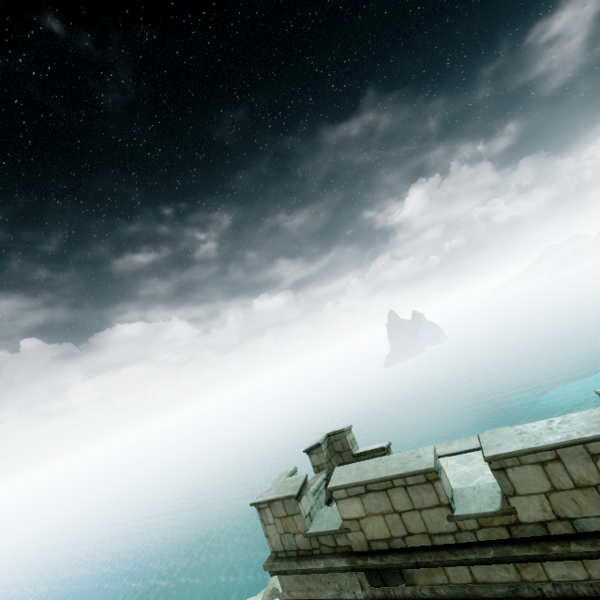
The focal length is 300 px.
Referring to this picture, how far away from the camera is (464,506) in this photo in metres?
5.08

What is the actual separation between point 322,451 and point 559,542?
19.2 feet

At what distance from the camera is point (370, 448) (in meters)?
9.27

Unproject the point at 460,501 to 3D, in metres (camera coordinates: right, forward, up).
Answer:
(2.80, 5.22, -3.50)

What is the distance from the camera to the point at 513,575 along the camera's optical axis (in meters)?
4.66

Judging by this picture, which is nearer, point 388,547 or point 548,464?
point 548,464

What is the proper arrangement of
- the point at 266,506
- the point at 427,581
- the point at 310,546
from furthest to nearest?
the point at 266,506 → the point at 310,546 → the point at 427,581

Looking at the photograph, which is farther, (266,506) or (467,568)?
(266,506)

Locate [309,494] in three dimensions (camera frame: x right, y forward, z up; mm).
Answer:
(226, 6891, -4468)

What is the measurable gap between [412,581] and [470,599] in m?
0.91

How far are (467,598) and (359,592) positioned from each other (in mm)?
1919

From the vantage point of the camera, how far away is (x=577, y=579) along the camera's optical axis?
4312mm

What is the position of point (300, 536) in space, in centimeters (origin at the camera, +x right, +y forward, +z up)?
(1, 644, -508)

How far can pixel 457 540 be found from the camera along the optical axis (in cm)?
502

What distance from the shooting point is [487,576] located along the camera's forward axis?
4.83 metres

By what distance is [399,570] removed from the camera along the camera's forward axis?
5.46 meters

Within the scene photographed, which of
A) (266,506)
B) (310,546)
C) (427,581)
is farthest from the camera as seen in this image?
(266,506)

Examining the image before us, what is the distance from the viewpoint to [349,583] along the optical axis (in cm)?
593

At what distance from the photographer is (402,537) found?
214 inches

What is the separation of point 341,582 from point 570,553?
159 inches

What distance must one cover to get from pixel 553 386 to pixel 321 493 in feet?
326

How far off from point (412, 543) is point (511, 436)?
259 centimetres

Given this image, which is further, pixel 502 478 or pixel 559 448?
pixel 502 478
